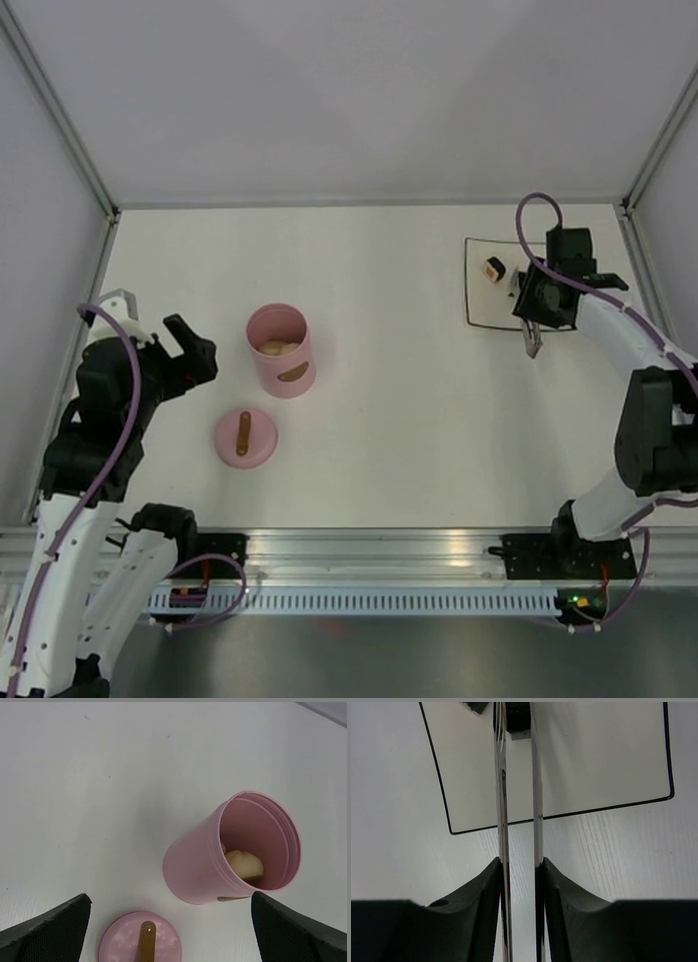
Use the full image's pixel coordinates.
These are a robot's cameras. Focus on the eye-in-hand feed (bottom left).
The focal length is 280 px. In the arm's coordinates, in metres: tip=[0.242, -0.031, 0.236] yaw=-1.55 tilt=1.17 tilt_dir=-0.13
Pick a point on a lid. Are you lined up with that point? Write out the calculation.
Lid: pixel (140, 954)
Where the gripper would land if lowered vertically: (111, 921)
Gap right in the image ≈ 0.033 m
Gap up in the image ≈ -0.040 m
Image right, in the arm's axes = (cos(yaw), sin(yaw)) = (cos(-1.55), sin(-1.55)) = (0.021, -1.000)
Image up, in the arm's axes = (-sin(yaw), cos(yaw)) = (1.000, 0.021)
Move = gap right * image right + gap up * image up = 0.033 * (0.021, -1.000) + (-0.040) * (1.000, 0.021) = (-0.039, -0.034) m
New position = tip + move = (0.242, -0.031) + (-0.039, -0.034) = (0.203, -0.065) m
Distance to move = sqrt((-0.039)^2 + (-0.034)^2) = 0.052 m
Lined up (within 0.02 m)? 0.052 >= 0.02, so no
